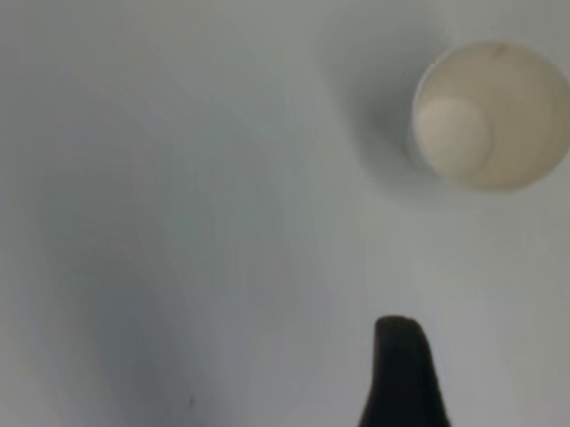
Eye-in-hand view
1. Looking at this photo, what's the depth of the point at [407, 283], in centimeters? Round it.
Roughly 51 cm
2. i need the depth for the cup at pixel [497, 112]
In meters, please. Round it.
Roughly 0.51 m
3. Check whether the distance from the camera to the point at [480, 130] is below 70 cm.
Yep
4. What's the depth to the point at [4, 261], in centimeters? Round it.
Roughly 51 cm
